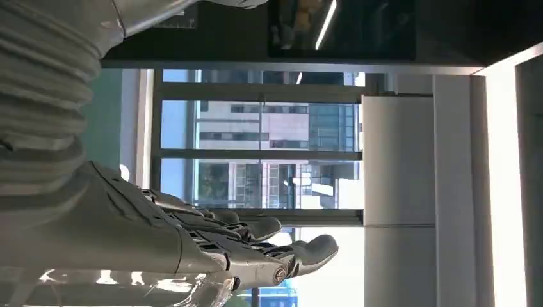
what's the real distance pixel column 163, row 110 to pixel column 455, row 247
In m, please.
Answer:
Straight line: 3.21 meters.
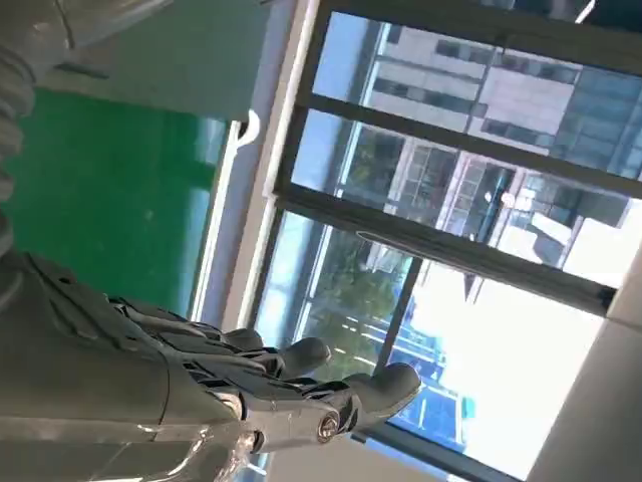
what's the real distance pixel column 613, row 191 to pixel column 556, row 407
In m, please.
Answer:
Straight line: 1.37 meters.
